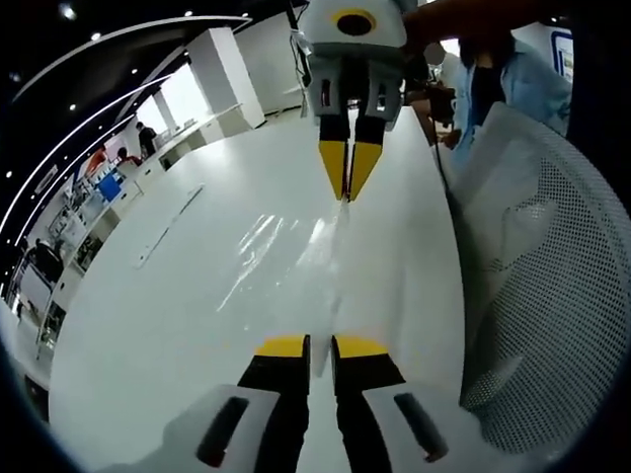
Operator: How far is the spot at pixel [194, 86] from me, looking through this camera?
1. 16.7m 2. 7.9m 3. 3.7m
Robot: 3
Operator: How far is the spot at pixel [214, 99] from me, looking through this camera?
1. 1.7m 2. 3.5m
Robot: 2
Operator: How far is the spot at pixel [170, 87] from me, looking through this camera?
1. 30.9m 2. 7.6m 3. 15.3m 4. 3.7m
Robot: 4
